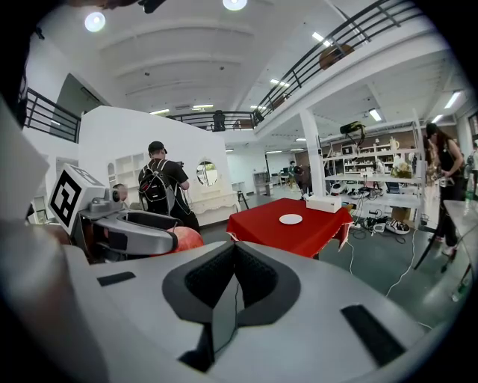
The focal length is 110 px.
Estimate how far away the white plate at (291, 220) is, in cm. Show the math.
Physical size ~ 15.4 cm
Edges: (279, 219), (302, 219)
Size in pixels = 302 - 279 = 23 px
Distance from the camera = focal length * physical size / size in pixels = 110 * 15.4 / 23 = 73.7 cm
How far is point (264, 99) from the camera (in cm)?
342.7
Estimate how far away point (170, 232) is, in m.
0.126
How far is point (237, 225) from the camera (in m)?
0.903
